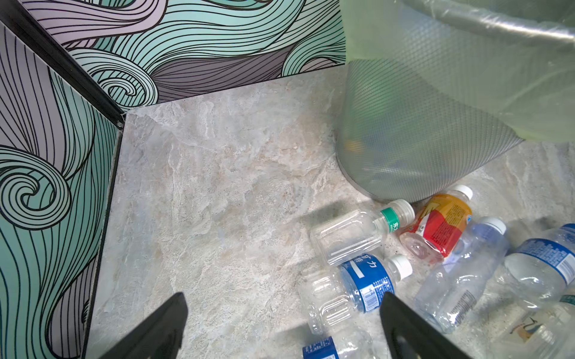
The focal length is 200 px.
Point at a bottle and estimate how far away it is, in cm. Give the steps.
Location: (342, 238)
Edge pixels: (315, 250), (413, 209)
Size in pixels = sqrt((413 - 315)^2 + (250 - 209)^2) = 106 px
Physical size: about 16.5 cm
Depth = focal length * physical size / size in pixels = 200 * 16.5 / 106 = 31.1 cm
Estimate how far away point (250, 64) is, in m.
0.496
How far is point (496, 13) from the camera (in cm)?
12.9
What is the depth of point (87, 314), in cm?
35.7
